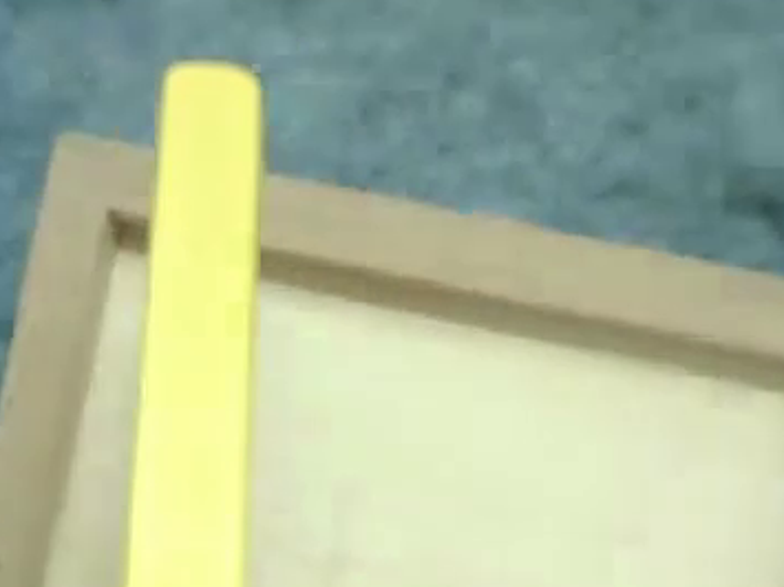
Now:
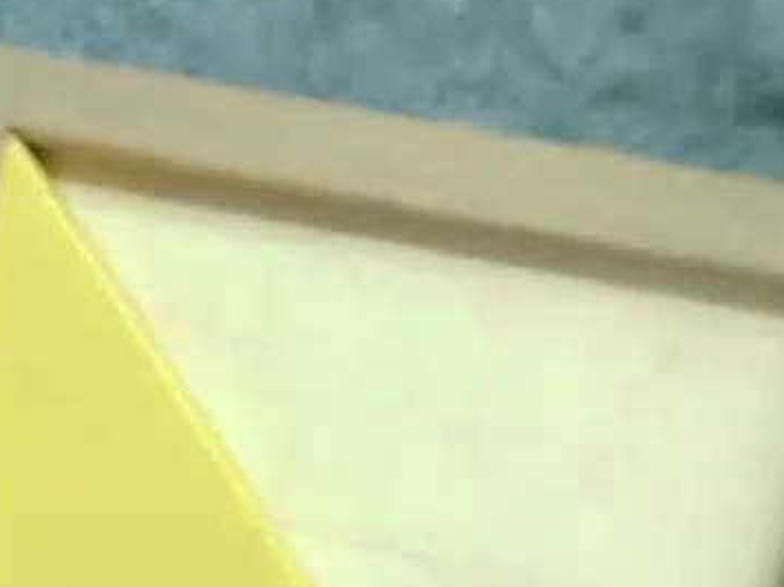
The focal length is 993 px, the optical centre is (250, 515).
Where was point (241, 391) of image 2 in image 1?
[285, 439]
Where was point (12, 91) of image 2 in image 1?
[95, 176]
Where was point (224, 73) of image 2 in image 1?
[277, 164]
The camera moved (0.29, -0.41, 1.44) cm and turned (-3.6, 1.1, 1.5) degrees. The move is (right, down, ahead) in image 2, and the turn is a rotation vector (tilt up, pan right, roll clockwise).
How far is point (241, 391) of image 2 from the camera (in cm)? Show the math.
Same point in image 1: (285, 439)
Lens distortion: small
Corrected for the turn = (285, 439) rotated by (3.6, -1.1, -1.5) degrees = (263, 375)
Shift in x = 263 - 241 = 22 px
Pixels from centre = 263 - 250 = 13 px
Depth = (focal length * move right - pixels from centre * move ahead) / shift = (993 * 0.29 - 13 * 1.44) / 22 = (287.97 - 18.72) / 22 = 269.25 / 22 = 12.2 cm
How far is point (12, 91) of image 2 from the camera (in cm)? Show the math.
Same point in image 1: (95, 176)
Lens distortion: small
Corrected for the turn = (95, 176) rotated by (3.6, -1.1, -1.5) degrees = (62, 108)
Shift in x = 62 - 12 = 50 px
Pixels from centre = 62 - 250 = -188 px
Depth = (focal length * move right - pixels from centre * move ahead) / shift = (993 * 0.29 - (-188) * 1.44) / 50 = (287.97 - (-270.72)) / 50 = 558.69 / 50 = 11.2 cm
